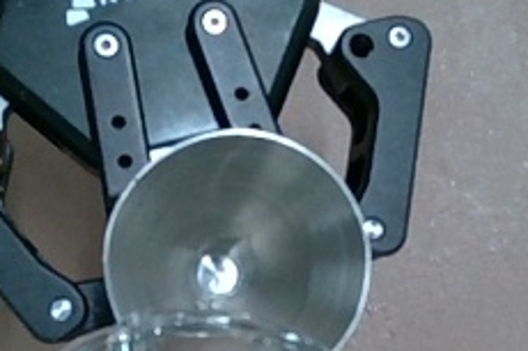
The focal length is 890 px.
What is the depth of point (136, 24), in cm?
20.0
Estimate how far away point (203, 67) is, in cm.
19.9
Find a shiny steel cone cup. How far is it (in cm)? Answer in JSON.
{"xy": [235, 223], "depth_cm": 18.6}
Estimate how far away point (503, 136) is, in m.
0.314
